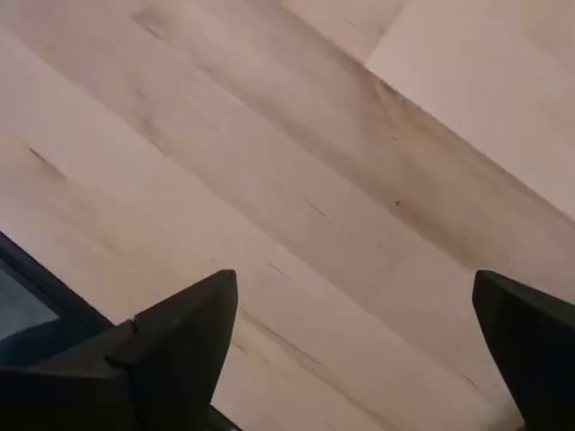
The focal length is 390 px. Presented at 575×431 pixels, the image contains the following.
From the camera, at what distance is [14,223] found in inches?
9.68

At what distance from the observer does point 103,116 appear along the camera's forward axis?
217mm

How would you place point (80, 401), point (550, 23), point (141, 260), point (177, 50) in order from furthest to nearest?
point (141, 260)
point (177, 50)
point (550, 23)
point (80, 401)

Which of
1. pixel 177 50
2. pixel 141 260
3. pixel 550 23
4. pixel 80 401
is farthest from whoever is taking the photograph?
pixel 141 260

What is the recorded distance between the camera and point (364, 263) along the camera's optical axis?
0.19 meters

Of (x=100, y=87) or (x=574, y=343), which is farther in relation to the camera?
(x=100, y=87)

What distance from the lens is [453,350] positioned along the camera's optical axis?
18.2cm

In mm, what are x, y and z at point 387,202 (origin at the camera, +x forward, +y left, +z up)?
(181, -47, 6)

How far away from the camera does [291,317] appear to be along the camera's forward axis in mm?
203

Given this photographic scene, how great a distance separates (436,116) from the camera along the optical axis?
16.9cm

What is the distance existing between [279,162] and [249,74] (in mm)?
44

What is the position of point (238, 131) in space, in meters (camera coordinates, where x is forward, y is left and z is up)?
(0.196, 0.023, 0.042)

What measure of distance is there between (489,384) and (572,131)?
123 mm

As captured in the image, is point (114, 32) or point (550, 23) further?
point (114, 32)

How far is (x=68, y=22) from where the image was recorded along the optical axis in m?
0.21

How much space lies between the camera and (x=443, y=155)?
17.0cm

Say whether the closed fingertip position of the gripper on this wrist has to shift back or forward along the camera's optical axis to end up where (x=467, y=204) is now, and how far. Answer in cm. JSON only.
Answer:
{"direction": "forward", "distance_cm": 6.3}

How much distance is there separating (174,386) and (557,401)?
0.07m

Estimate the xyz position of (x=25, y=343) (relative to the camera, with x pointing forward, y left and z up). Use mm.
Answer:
(258, 163, -80)

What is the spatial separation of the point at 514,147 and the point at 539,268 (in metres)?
0.06

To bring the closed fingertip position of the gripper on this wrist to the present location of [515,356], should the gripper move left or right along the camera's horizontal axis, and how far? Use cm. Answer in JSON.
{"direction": "right", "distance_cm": 3.1}

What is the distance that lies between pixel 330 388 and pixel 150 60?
193 millimetres

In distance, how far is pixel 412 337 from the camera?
0.612ft

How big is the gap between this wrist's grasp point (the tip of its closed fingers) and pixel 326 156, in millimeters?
91

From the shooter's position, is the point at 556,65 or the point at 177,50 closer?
the point at 556,65

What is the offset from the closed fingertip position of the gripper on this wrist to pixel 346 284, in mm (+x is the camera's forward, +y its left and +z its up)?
(84, -9, -15)

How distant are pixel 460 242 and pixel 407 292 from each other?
0.04 metres
